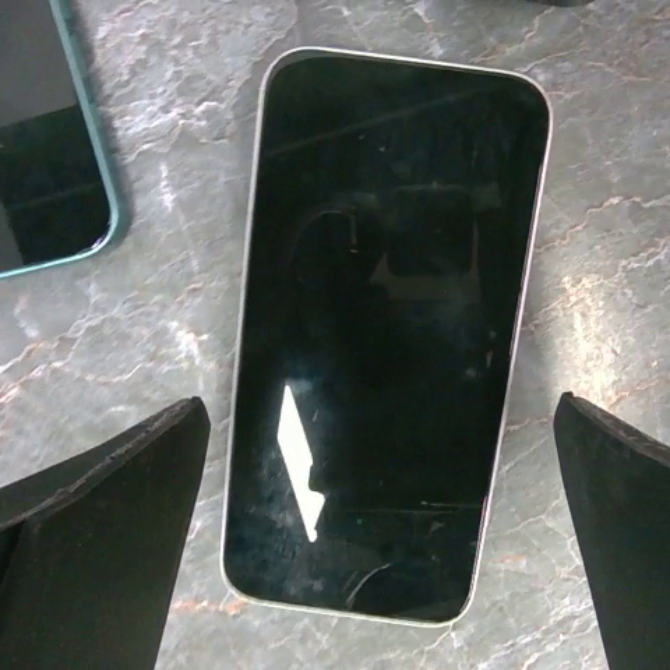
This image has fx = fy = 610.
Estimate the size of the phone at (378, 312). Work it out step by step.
Actual size ≈ 15.1 cm
Edges: (338, 611), (413, 61)
Apparent size = √((413 - 338)² + (611 - 61)²) = 555 px
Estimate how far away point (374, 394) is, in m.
0.161
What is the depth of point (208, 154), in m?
0.155
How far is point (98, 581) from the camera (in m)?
0.092
